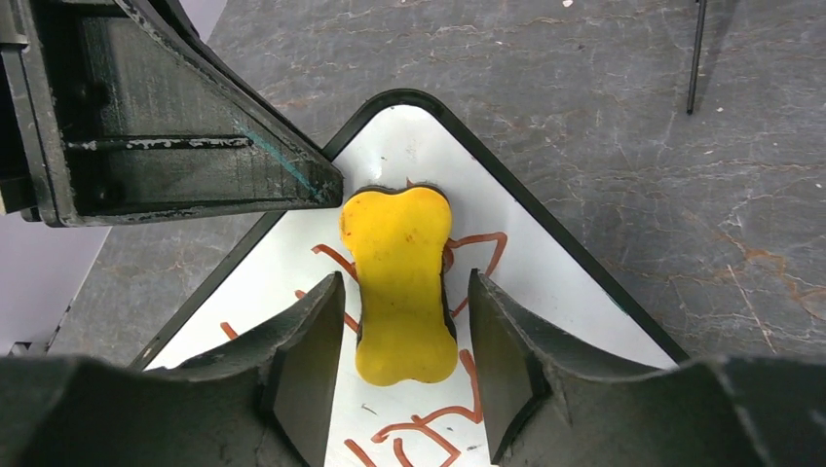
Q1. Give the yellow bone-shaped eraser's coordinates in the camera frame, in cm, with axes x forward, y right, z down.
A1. 14.3, -0.4, 1.6

